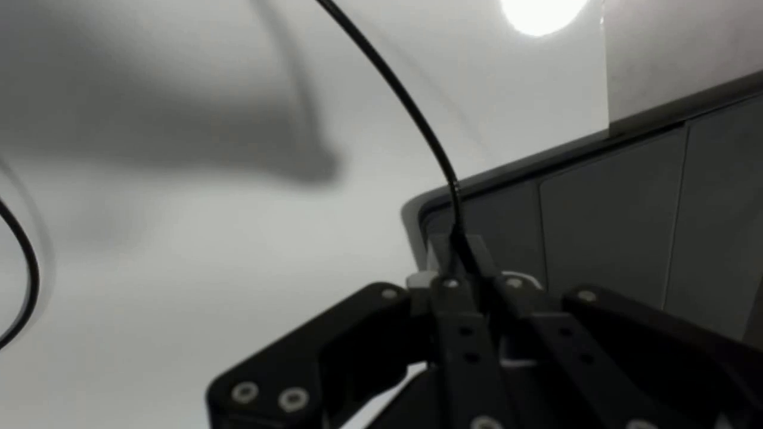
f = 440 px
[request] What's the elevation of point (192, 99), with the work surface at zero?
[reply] 0.0 inches.
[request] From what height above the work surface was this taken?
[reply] 7.9 inches.
